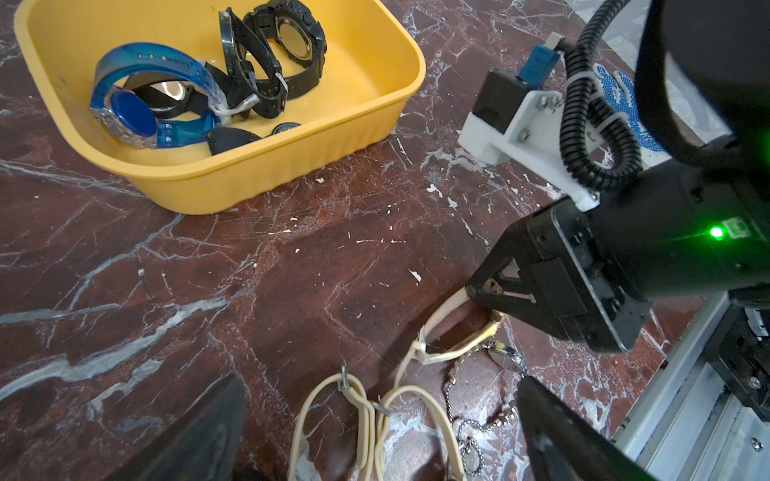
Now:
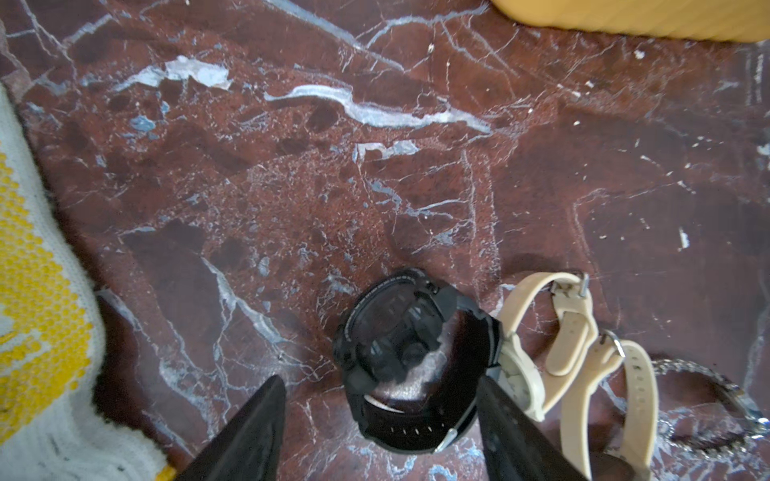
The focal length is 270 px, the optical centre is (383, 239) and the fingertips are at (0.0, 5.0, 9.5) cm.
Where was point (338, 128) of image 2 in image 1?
[60, 402]
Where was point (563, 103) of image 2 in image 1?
[280, 243]
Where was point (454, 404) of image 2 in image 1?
out of view
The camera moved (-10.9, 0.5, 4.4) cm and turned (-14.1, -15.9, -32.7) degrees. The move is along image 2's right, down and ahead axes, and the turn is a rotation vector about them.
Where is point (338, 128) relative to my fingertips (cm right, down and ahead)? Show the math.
Match in image 1: (60, 402)
Lens distortion: small
With the camera's turn undone = (60, 402) rotated by (14.1, 15.9, 32.7) degrees = (194, 173)
Shift in x = 194 - 338 = -144 px
Pixels from centre = 194 - 383 = -189 px
Depth = (focal length * move right - pixels from centre * move ahead) / shift = (270 * (-10.9) - (-189) * 4.4) / (-144) = (-2943 - (-831.6)) / (-144) = -2111.4 / (-144) = 14.7 cm
Right of the camera: about -2.5 cm
Down from the camera: about -5.7 cm
Offset = (right, down, depth) - fingertips = (-2.5, -5.7, 14.7) - (0.0, 5.0, 9.5) = (-2.5, -10.7, 5.2) cm
Between the fingers? no
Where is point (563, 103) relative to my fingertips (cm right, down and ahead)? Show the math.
Match in image 1: (280, 243)
Lens distortion: small
With the camera's turn undone = (280, 243) rotated by (14.1, 15.9, 32.7) degrees = (385, 145)
Shift in x = 385 - 563 = -178 px
Pixels from centre = 385 - 383 = 2 px
Depth = (focal length * move right - pixels from centre * move ahead) / shift = (270 * (-10.9) - 2 * 4.4) / (-178) = (-2943 - 8.8) / (-178) = -2951.8 / (-178) = 16.6 cm
Right of the camera: about 11.1 cm
Down from the camera: about -7.9 cm
Offset = (right, down, depth) - fingertips = (11.1, -7.9, 16.6) - (0.0, 5.0, 9.5) = (11.1, -12.9, 7.1) cm
Between the fingers? no
